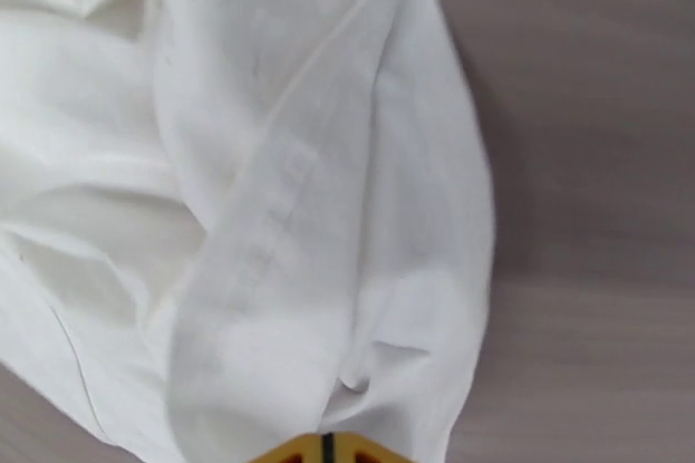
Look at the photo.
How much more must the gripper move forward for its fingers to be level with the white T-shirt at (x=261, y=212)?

Estimated 3.5 inches.

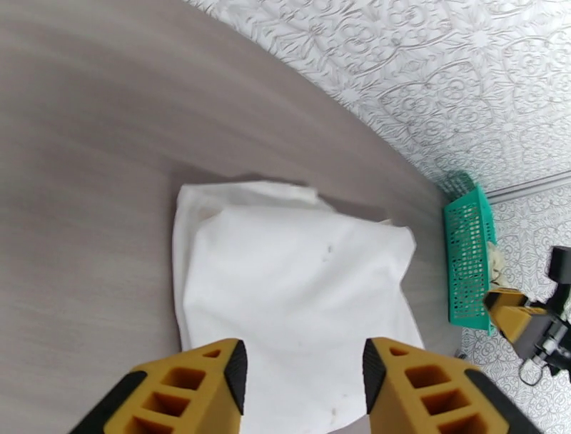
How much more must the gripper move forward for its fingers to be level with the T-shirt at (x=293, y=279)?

Estimated 5.1 inches.

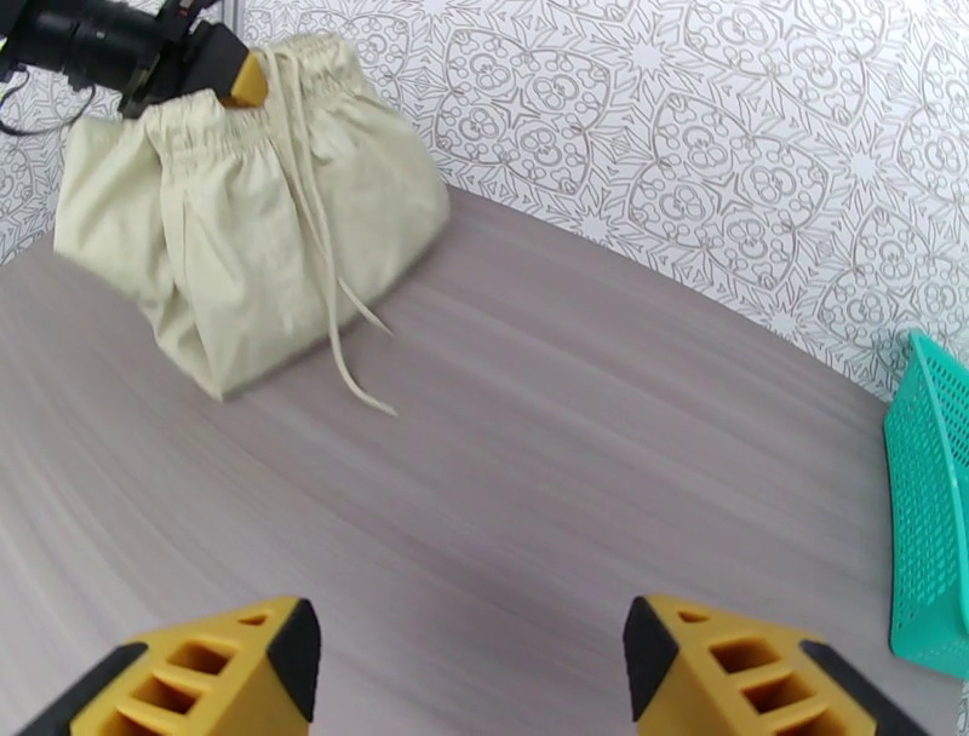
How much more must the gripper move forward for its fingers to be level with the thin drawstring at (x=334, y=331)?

Estimated 10.7 inches.

